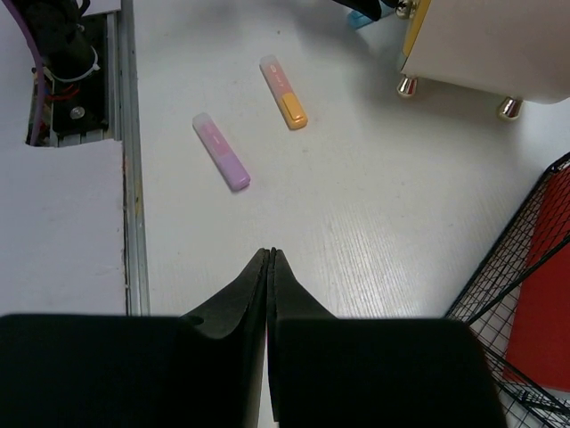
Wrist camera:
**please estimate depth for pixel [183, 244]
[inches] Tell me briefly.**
The range from the camera to pixel [183, 244] is 15.5 inches.

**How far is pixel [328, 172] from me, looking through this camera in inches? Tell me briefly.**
The distance from the camera to pixel [328, 172] is 16.4 inches.

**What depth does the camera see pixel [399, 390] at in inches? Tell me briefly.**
From the viewpoint of this photo, pixel [399, 390] is 1.2 inches away.

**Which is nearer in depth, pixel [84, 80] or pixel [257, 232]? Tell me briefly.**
Of pixel [84, 80] and pixel [257, 232], the one in front from the camera's view is pixel [257, 232].

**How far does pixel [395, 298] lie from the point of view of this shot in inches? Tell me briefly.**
The camera sees pixel [395, 298] at a depth of 14.3 inches.

